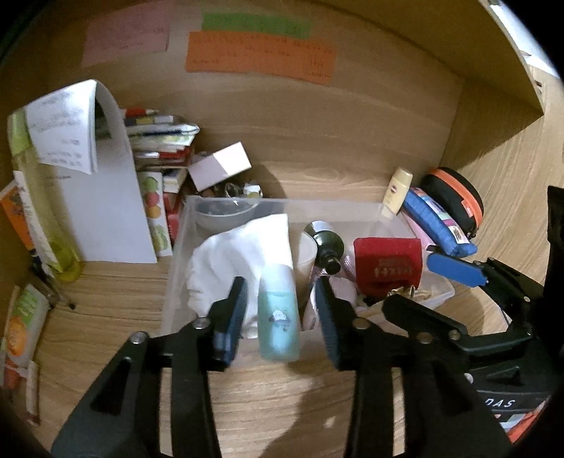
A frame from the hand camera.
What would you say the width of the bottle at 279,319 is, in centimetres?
My estimate is 2.4 centimetres.
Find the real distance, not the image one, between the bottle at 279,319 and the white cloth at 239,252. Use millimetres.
Close to 64 millimetres.
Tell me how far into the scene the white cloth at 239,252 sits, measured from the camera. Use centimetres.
Looks like 15.8 centimetres.
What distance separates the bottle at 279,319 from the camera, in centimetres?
That's 11.2 centimetres.
